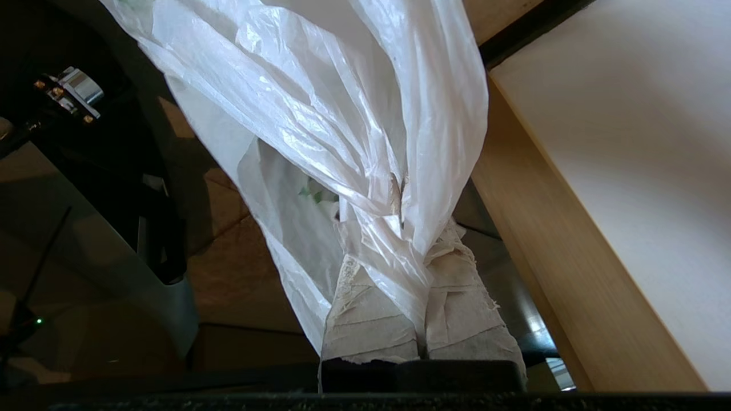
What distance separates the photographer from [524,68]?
0.548 meters

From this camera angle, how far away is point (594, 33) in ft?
1.637

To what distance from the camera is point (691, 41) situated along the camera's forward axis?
434 mm

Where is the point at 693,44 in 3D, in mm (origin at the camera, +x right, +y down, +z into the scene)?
(389, -192, 433)

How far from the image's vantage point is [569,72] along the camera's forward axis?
523 mm

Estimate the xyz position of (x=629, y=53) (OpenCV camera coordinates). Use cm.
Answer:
(34.8, -20.2, 48.1)

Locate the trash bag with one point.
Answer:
(320,132)

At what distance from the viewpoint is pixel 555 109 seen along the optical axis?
528 mm

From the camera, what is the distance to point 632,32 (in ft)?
1.562

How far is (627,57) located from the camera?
0.483 metres

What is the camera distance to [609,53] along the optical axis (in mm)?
496
